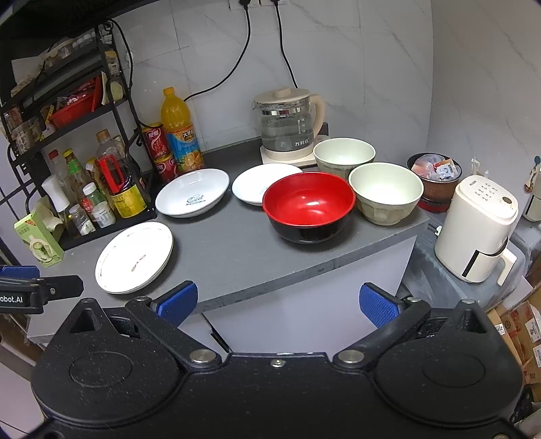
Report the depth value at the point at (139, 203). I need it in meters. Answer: 0.571 meters
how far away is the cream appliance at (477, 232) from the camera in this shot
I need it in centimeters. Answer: 49.3 centimeters
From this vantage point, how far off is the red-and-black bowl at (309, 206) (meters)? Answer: 0.507 meters
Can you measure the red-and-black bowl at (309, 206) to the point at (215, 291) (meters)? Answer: 0.249 meters
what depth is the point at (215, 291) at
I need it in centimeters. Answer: 40.8 centimeters
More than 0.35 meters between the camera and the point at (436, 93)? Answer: yes
